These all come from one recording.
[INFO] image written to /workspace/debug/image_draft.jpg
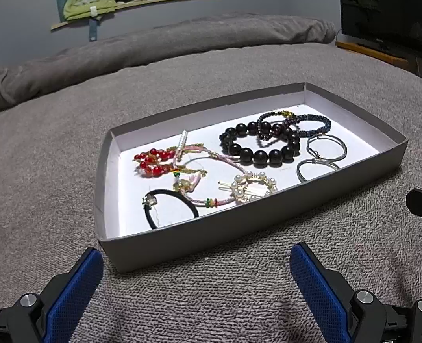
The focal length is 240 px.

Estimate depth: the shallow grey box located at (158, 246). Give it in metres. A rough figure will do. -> 0.14 m
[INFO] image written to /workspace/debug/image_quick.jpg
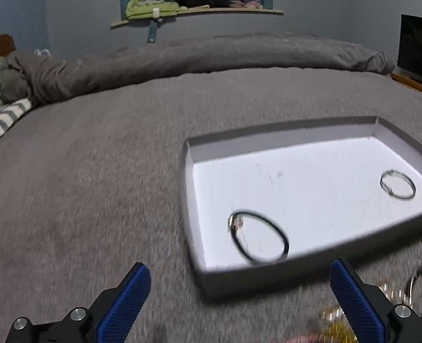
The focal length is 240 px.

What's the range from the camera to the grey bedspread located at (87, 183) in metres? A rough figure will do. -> 0.29 m
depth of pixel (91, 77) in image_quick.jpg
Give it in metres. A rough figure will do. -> 0.74 m
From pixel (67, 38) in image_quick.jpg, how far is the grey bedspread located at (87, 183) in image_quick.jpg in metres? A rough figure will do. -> 2.27 m
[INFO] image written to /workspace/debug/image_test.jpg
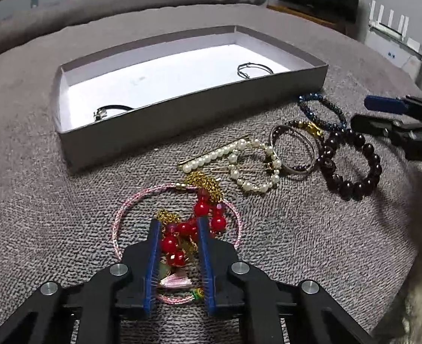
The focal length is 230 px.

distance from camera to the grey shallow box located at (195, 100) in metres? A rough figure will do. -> 0.17 m
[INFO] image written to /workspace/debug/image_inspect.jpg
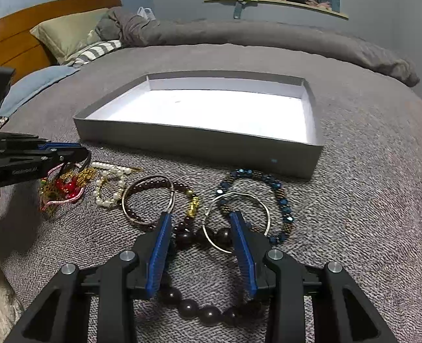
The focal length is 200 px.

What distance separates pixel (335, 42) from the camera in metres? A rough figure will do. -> 0.58 m
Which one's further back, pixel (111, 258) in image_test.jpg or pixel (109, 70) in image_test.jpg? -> pixel (109, 70) in image_test.jpg
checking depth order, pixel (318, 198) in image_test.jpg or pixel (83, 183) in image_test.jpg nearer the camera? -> pixel (83, 183) in image_test.jpg
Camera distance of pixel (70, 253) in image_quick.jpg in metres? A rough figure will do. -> 0.19 m
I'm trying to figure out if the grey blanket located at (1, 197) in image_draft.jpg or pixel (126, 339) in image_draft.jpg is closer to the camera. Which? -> pixel (126, 339) in image_draft.jpg
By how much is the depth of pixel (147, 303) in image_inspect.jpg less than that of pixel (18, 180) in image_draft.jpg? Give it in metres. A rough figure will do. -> 0.16 m
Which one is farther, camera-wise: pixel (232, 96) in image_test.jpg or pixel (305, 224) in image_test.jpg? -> pixel (232, 96) in image_test.jpg
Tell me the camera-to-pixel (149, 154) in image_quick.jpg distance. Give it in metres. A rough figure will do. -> 0.33 m
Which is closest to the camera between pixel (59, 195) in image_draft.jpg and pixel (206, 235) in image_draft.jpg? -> pixel (206, 235) in image_draft.jpg
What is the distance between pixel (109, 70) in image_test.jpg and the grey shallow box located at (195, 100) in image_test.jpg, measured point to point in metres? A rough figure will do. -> 0.19 m
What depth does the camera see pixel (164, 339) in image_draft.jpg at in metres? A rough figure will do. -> 0.11 m
